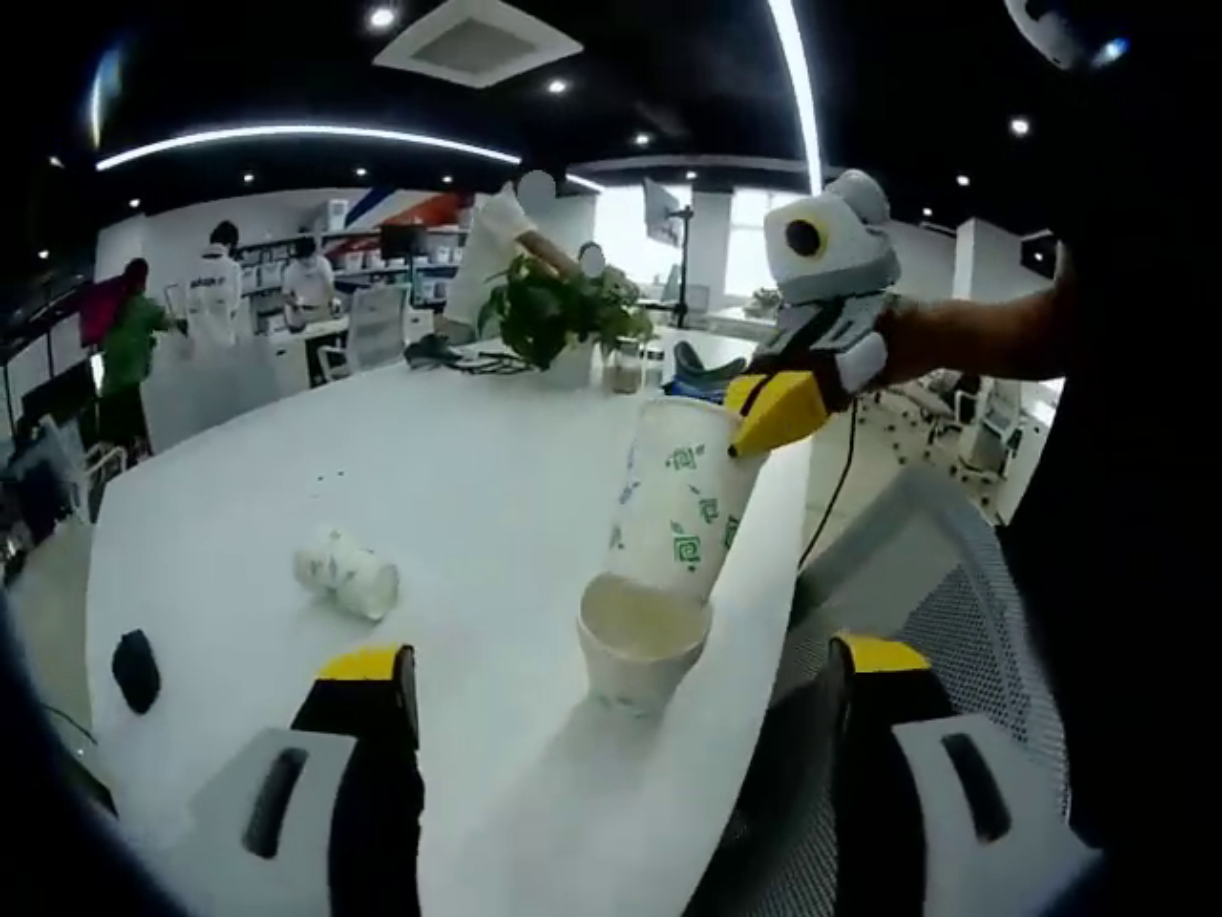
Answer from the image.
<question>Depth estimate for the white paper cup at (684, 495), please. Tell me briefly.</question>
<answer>I'd estimate 17.0 centimeters.</answer>
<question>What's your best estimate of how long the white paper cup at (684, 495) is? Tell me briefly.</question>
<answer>Looks like 8.3 centimeters.</answer>
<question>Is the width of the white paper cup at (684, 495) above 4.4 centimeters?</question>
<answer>Yes</answer>
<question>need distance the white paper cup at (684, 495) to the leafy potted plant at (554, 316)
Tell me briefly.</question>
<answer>That's roughly 72.4 centimeters.</answer>
